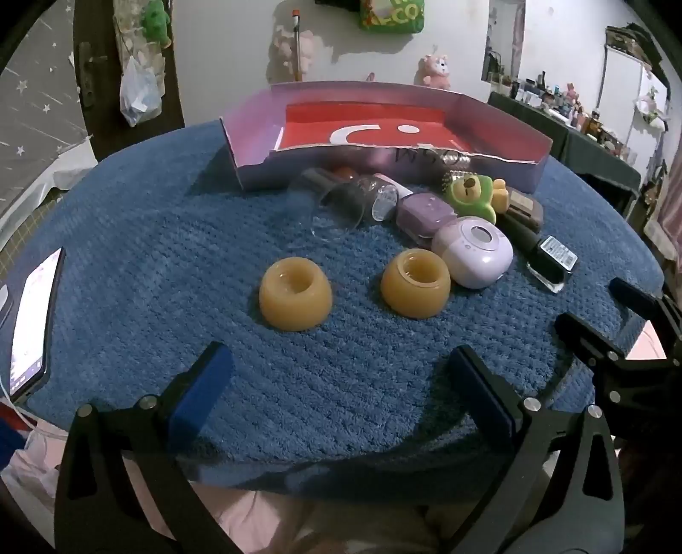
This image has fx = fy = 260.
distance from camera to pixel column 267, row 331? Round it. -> 12 cm
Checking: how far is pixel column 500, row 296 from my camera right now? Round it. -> 13 cm
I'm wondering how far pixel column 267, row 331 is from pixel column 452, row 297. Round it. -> 10 cm
